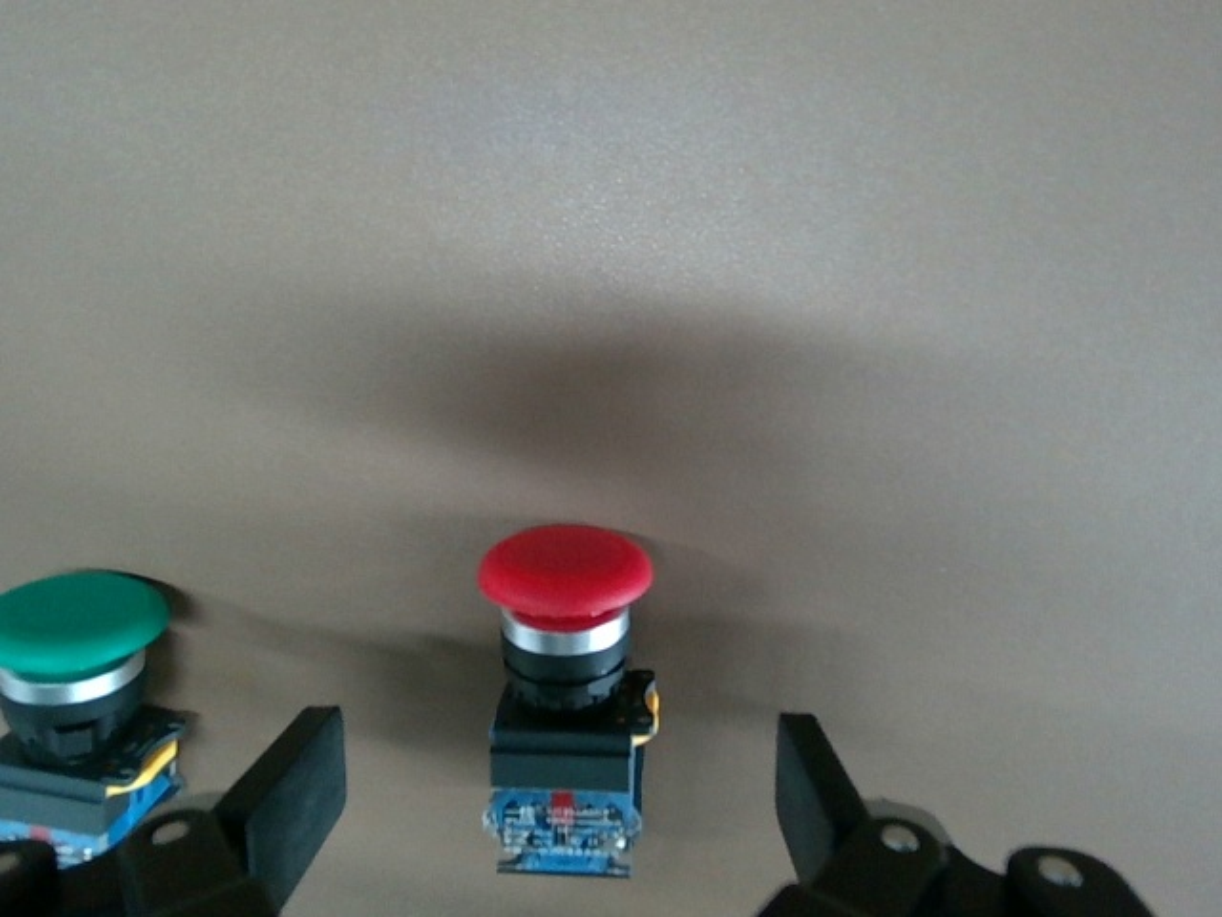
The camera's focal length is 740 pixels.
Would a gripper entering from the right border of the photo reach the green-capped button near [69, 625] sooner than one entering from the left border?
no
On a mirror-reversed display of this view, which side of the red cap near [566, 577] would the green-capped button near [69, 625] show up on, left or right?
right
